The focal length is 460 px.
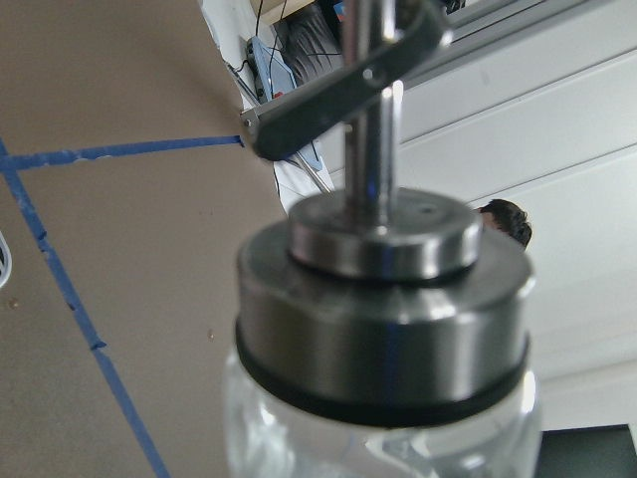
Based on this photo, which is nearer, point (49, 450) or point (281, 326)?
point (281, 326)

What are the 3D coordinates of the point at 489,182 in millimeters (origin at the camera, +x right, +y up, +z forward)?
(882, 285, 2397)

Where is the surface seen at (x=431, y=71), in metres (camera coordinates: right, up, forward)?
(0.135, 0.201, 0.557)

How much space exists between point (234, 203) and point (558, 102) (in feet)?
7.174

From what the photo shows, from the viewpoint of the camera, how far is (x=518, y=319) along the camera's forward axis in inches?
7.91

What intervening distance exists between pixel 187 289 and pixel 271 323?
9.93 inches

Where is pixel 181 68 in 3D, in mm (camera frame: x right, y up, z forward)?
(-160, 196, 532)

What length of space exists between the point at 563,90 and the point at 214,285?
229.5 centimetres

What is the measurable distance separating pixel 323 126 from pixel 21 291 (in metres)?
0.219

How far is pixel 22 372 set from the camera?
0.831ft

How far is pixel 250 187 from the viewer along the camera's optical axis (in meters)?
0.595

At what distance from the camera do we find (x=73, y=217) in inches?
12.63

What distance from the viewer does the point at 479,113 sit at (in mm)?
2322

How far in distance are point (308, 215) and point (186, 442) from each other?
0.241 m

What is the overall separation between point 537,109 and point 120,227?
2.340m

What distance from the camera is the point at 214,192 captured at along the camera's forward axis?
1.663ft

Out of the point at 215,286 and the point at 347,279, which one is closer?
the point at 347,279

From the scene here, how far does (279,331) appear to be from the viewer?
17.5 cm

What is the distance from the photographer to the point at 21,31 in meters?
0.333

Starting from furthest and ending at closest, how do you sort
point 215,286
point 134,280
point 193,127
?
point 193,127 → point 215,286 → point 134,280

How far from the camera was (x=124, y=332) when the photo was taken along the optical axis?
328 mm

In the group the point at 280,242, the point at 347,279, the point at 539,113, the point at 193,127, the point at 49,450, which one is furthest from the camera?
the point at 539,113

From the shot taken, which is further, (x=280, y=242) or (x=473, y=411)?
(x=280, y=242)
